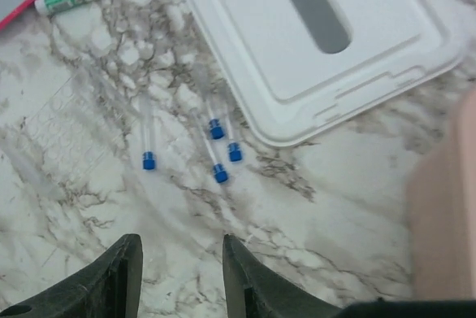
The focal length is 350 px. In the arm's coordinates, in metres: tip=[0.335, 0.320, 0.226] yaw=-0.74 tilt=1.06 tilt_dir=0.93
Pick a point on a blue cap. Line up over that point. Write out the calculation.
Blue cap: at (218, 171)
Where the gripper would land: (227, 252)
Gap right in the image ≈ -0.005 m
Gap up in the image ≈ 0.079 m
Image right, in the arm's axes = (cos(yaw), sin(yaw)) = (cos(-0.74), sin(-0.74)) = (0.738, -0.674)
Image up, in the arm's axes = (-sin(yaw), cos(yaw)) = (0.674, 0.738)
Move = gap right * image right + gap up * image up = -0.005 * (0.738, -0.674) + 0.079 * (0.674, 0.738) = (0.050, 0.062) m
Target = tip + move = (0.335, 0.320) + (0.050, 0.062) = (0.385, 0.382) m
Length of the move = sqrt(0.050^2 + 0.062^2) = 0.080 m
Lined up already (within 0.02 m)? 0.080 >= 0.02, so no
